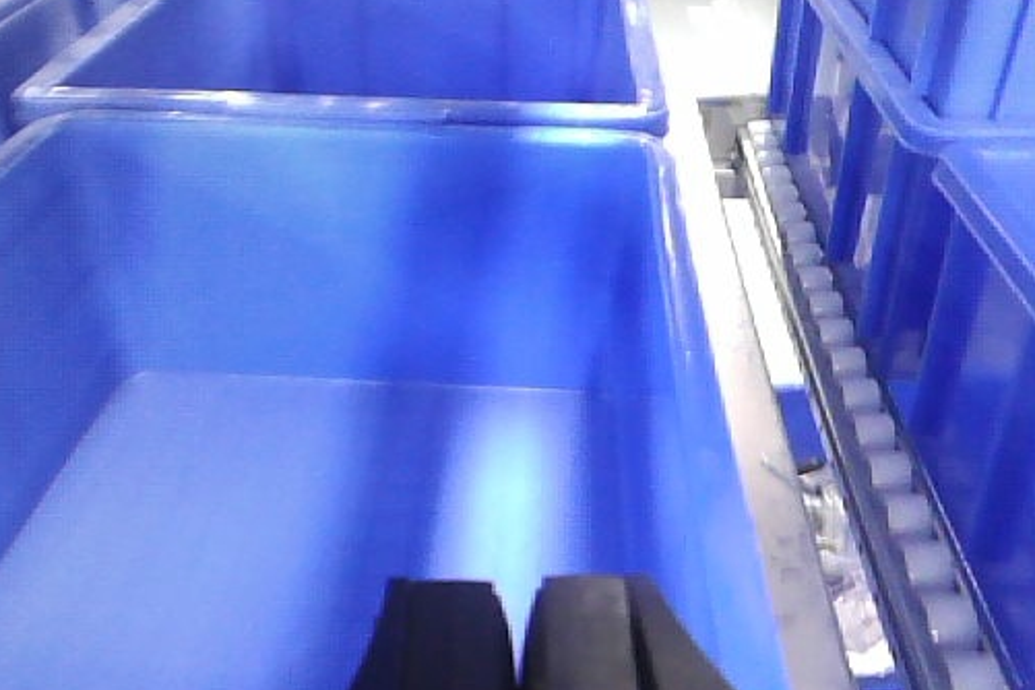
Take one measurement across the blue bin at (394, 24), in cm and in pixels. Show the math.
Actual size ≈ 33.3 cm
Edges: (116, 18), (649, 30)
Apparent size = √((649 - 116)² + (30 - 18)²) = 533 px
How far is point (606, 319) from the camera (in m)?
0.558
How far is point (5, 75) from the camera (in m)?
0.682
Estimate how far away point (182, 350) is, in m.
0.576
